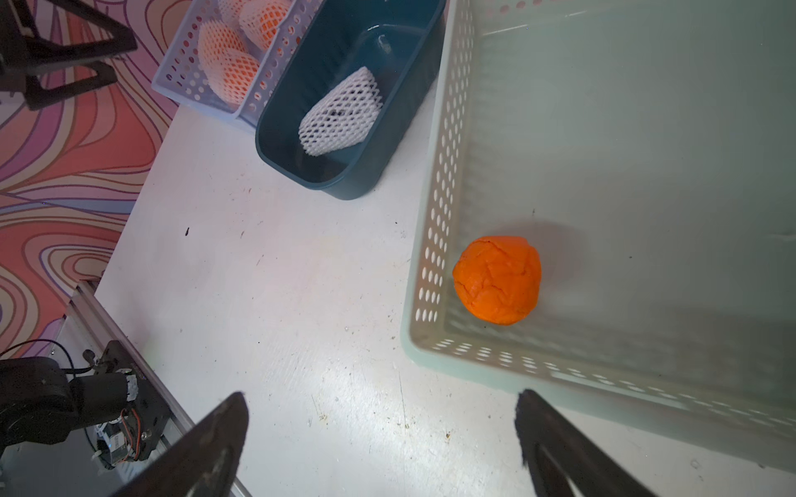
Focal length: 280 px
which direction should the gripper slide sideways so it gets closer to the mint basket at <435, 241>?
right
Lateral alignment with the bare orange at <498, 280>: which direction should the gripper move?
right
